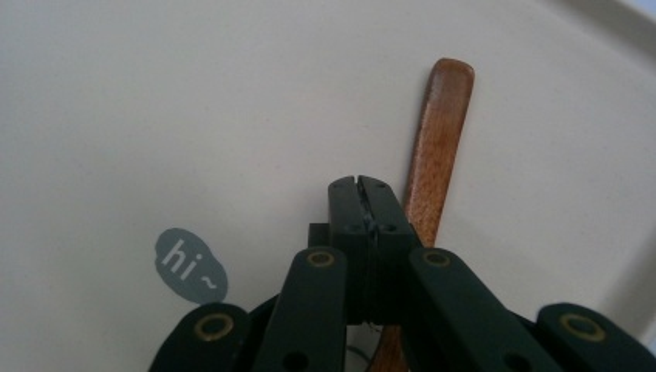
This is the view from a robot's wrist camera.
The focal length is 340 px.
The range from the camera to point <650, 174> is 11.9 centimeters.
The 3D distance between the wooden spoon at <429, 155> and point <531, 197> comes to 3.9 centimeters.
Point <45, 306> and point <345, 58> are 14.3 centimeters apart.
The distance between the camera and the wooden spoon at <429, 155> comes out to 12.2 centimeters.
